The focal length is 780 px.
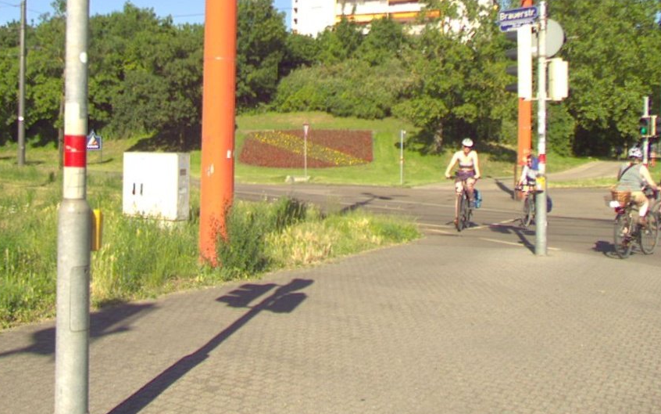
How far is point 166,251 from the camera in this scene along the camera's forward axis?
29.1 feet

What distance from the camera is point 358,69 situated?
204 feet

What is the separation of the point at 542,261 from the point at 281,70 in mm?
53608

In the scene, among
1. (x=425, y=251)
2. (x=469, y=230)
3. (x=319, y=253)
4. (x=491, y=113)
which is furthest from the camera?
(x=491, y=113)

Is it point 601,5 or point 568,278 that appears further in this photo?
point 601,5

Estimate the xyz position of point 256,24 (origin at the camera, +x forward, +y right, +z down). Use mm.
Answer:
(58258, -5615, -13438)

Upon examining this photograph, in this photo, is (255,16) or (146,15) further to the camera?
(146,15)

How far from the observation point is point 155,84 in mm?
50582

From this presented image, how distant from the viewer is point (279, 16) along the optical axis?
5917 centimetres

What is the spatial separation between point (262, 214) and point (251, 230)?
26 cm

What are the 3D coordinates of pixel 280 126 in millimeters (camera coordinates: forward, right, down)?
(58302, -3852, -5878)

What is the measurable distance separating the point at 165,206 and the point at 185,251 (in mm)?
3381

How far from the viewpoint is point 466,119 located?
165ft

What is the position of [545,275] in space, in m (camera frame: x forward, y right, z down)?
(10.01, 2.54, 0.78)

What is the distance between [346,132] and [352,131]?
68 centimetres

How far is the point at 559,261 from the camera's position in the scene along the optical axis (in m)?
11.3

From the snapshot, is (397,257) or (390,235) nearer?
(397,257)

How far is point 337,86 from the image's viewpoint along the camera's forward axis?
5937cm

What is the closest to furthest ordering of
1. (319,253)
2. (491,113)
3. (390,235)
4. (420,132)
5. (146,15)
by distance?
(319,253)
(390,235)
(491,113)
(420,132)
(146,15)

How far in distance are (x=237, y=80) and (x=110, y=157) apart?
1133 cm

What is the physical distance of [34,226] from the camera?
11.8 metres

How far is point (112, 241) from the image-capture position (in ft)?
31.6

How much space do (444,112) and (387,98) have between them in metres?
9.33
